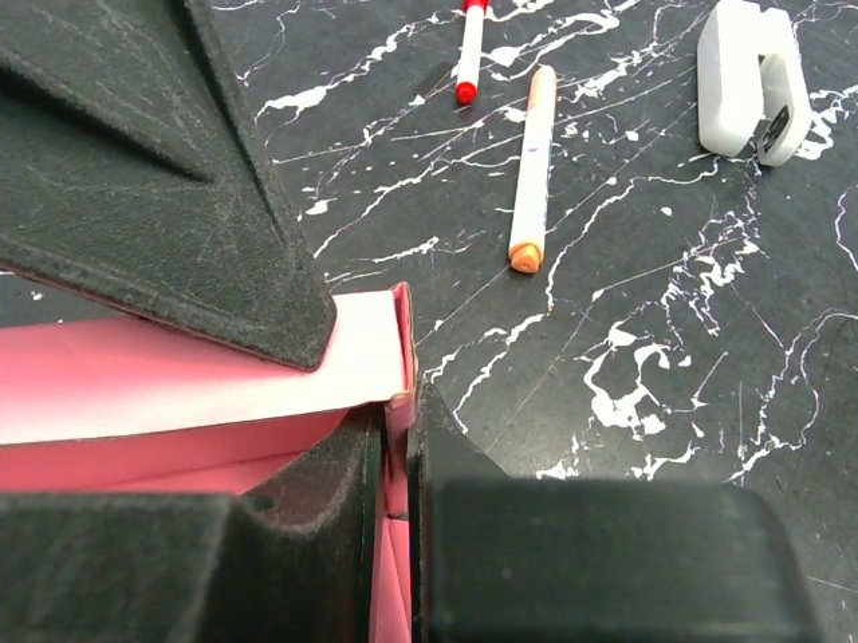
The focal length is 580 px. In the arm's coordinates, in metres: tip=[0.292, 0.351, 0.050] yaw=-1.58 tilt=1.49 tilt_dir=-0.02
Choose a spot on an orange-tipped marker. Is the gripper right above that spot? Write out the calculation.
Orange-tipped marker: at (530, 213)
Where the gripper would land: (399, 396)
Gap right in the picture: about 0.050 m
Gap up in the picture: about 0.094 m
Picture right, in the arm's axes = (cos(yaw), sin(yaw)) = (cos(-1.58), sin(-1.58)) = (-0.009, -1.000)
Picture up, in the arm's axes = (-sin(yaw), cos(yaw)) = (1.000, -0.009)
Move = gap right * picture right + gap up * picture up = 0.050 * (-0.009, -1.000) + 0.094 * (1.000, -0.009) = (0.094, -0.051) m
New position = tip + move = (0.292, 0.351) + (0.094, -0.051) = (0.386, 0.300) m
Length of the move = sqrt(0.094^2 + (-0.051)^2) = 0.107 m
Lined up (within 0.02 m)? 0.107 >= 0.02, so no
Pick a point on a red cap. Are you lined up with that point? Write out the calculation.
Red cap: at (465, 90)
Where the gripper would land: (399, 396)
Gap right in the picture: about 0.029 m
Gap up in the picture: about 0.172 m
Picture right, in the arm's axes = (cos(yaw), sin(yaw)) = (cos(-1.58), sin(-1.58)) = (-0.009, -1.000)
Picture up, in the arm's axes = (-sin(yaw), cos(yaw)) = (1.000, -0.009)
Move = gap right * picture right + gap up * picture up = 0.029 * (-0.009, -1.000) + 0.172 * (1.000, -0.009) = (0.172, -0.031) m
New position = tip + move = (0.292, 0.351) + (0.172, -0.031) = (0.464, 0.320) m
Length of the move = sqrt(0.172^2 + (-0.031)^2) = 0.175 m
Lined up (within 0.02 m)? 0.175 >= 0.02, so no
